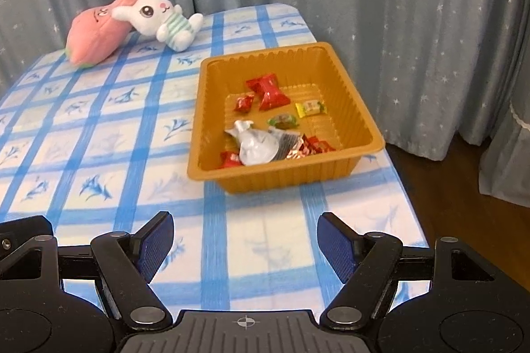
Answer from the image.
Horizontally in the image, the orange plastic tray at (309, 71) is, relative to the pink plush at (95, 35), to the right.
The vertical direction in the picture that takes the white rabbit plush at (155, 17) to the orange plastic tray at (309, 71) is down.
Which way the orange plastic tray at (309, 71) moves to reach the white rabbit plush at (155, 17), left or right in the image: left.
